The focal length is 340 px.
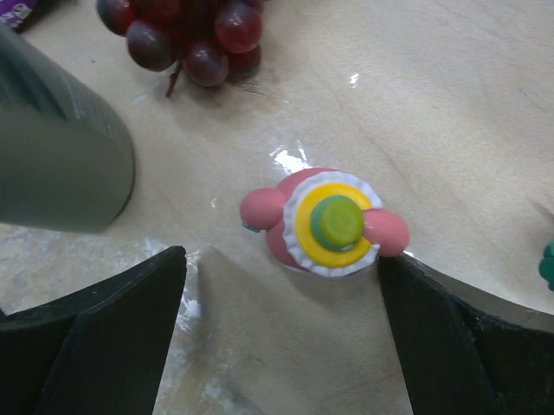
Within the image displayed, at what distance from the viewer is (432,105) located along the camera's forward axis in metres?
0.162

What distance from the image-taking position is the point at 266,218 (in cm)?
11.1

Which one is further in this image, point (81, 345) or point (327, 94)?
point (327, 94)

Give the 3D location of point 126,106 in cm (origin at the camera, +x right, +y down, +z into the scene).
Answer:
(-8.6, -5.8, 18.5)

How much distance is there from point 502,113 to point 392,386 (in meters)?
0.132

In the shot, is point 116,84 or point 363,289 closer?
point 363,289

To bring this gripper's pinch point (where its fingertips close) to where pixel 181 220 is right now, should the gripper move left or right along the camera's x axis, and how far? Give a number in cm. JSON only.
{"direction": "left", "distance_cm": 5.0}

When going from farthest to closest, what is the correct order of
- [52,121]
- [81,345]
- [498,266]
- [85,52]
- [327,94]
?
1. [85,52]
2. [327,94]
3. [498,266]
4. [52,121]
5. [81,345]

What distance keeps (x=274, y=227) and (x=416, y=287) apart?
0.157 feet

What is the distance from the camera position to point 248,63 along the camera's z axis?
6.28 inches

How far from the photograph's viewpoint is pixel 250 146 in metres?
0.171

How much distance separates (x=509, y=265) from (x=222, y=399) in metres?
0.139

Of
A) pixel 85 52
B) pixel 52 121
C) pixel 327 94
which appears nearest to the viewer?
pixel 52 121

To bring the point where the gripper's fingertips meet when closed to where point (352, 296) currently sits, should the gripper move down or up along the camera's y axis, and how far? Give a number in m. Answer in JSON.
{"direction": "down", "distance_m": 0.019}

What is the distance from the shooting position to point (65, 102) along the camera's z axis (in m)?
0.131

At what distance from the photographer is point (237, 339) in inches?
6.11

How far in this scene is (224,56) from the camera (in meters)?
0.148

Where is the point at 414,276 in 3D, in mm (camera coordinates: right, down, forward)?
(41, 20, 108)

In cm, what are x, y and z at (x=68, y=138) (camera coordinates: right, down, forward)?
(-8.2, -2.8, 12.8)

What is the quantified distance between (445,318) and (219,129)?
0.443 feet

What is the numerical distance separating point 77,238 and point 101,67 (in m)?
0.097

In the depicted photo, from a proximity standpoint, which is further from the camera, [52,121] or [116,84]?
[116,84]

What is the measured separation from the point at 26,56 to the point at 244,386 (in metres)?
0.154

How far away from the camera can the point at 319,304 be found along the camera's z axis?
0.502 ft

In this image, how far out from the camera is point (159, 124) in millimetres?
180

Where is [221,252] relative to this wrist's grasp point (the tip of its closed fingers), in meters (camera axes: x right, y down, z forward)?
(-0.029, 0.001, 0.014)

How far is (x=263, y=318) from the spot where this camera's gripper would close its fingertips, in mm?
32
